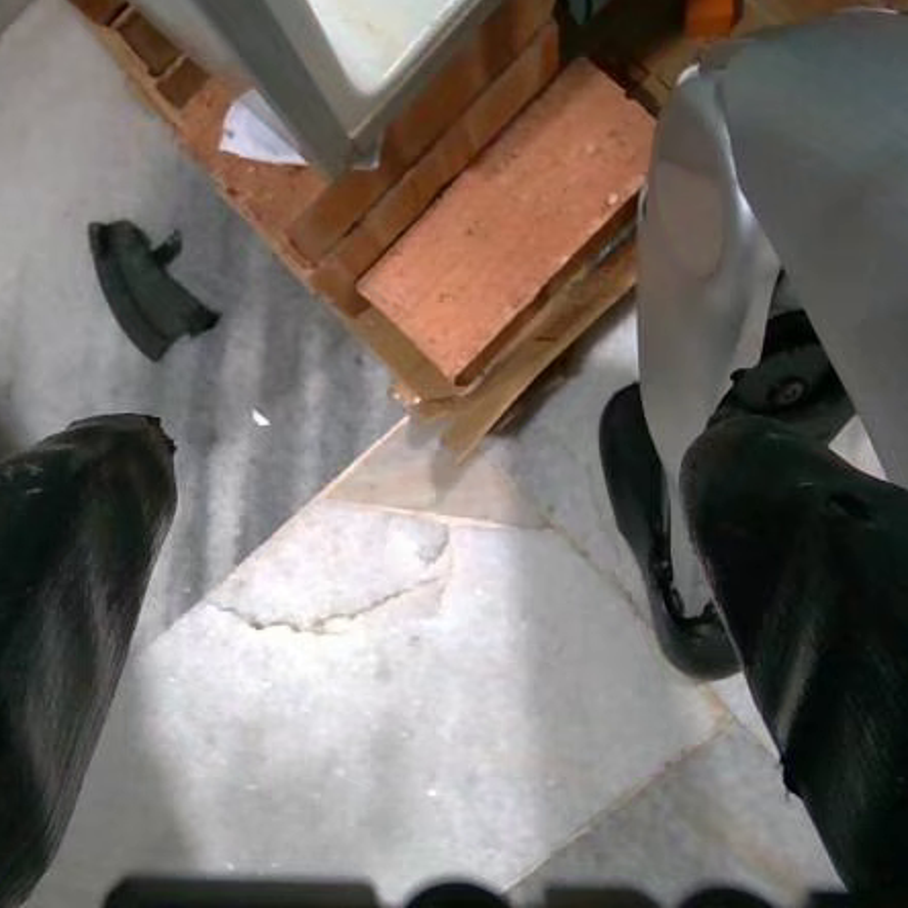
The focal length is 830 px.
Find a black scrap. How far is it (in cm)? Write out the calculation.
Position in the image: (144, 283)
Endpoints: (119, 221), (179, 339)
Apparent size = sqrt((179 - 119)^2 + (339 - 221)^2) = 132 px
True size ≈ 11.4 cm
Distance from the camera = focal length * true size / apparent size = 830 * 11.4 / 132 = 71.7 cm
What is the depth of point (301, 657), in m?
0.62
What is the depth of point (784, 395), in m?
0.26
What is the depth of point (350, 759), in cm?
59.8
